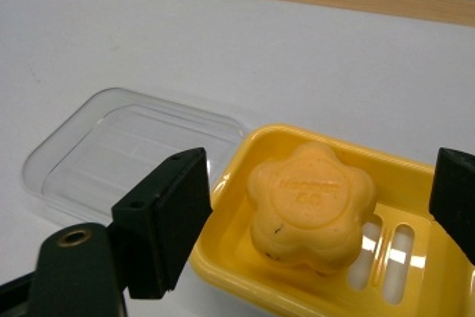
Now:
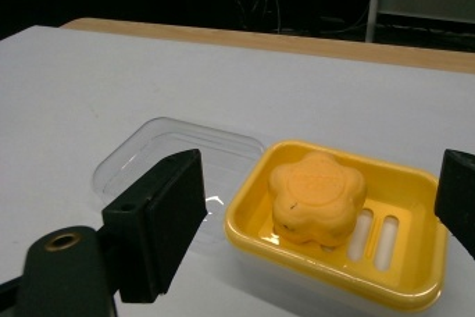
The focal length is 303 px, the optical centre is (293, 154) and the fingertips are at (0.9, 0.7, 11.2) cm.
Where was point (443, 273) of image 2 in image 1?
out of view
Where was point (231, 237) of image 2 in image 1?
[196, 267]
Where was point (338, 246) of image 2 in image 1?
[337, 273]
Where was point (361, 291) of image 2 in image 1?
out of view
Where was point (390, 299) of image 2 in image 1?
out of view
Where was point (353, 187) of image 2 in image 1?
[360, 198]
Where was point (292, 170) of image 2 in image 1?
[278, 173]
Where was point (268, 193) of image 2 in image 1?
[247, 201]
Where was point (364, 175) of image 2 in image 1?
[374, 180]
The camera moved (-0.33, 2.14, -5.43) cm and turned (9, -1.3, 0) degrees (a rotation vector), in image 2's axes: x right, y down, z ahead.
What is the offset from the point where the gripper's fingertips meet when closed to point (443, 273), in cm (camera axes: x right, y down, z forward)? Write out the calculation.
In image 1: out of view, so can't triangulate
Depth by eye ≈ 15.5 cm
Right of the camera = (x − centre x) × depth ÷ focal length = (443 − 293) × 15.5 ÷ 303 = 7.7 cm
Down from the camera = (y − centre y) × depth ÷ focal length = (273 − 154) × 15.5 ÷ 303 = 6.1 cm
Offset = (right, down, depth) − fingertips = (7.7, 6.1, 15.5) − (0.9, 0.7, 11.2) = (6.8, 5.4, 4.3) cm
Between the fingers? no
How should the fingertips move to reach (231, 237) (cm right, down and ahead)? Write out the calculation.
In image 1: (196, 267)
Lens distortion: small
Without the rotation = (196, 267) rotated by (-9, 1.3, 0) degrees = (197, 324)
Parallax in y = 324 − 237 = 87 px
Pixels from centre = 324 − 154 = 170 px
Depth = (focal length × move down − pixels from centre × move ahead) ÷ parallax = (303 × 2.14 − 170 × (-5.43)) ÷ 87 = (648.42 − (-923.1)) ÷ 87 = 1571.52 ÷ 87 = 18.1 cm
Right of the camera = (x − centre x) × depth ÷ focal length = (231 − 293) × 18.1 ÷ 303 = -3.7 cm
Down from the camera = (y − centre y) × depth ÷ focal length = (237 − 154) × 18.1 ÷ 303 = 5.0 cm
Offset = (right, down, depth) − fingertips = (-3.7, 5.0, 18.1) − (0.9, 0.7, 11.2) = (-4.6, 4.3, 6.9) cm
Between the fingers? no
